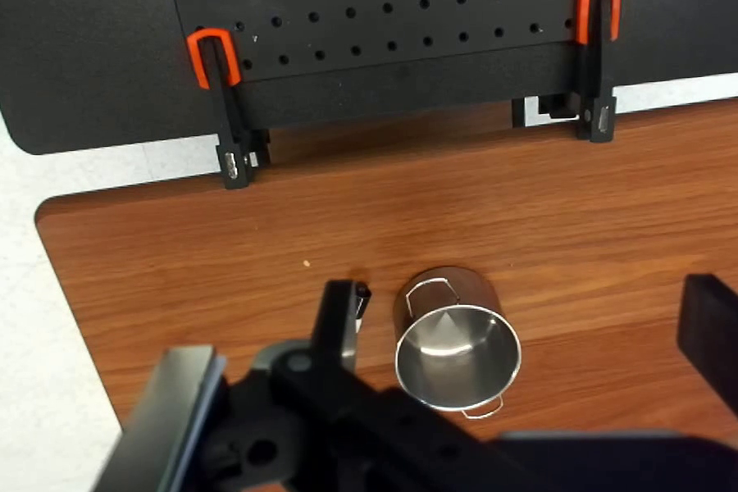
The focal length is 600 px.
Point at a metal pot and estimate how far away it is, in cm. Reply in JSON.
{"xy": [458, 353], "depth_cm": 51.4}
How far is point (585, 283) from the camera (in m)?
0.51
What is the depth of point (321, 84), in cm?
43.5
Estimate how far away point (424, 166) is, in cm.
45.2
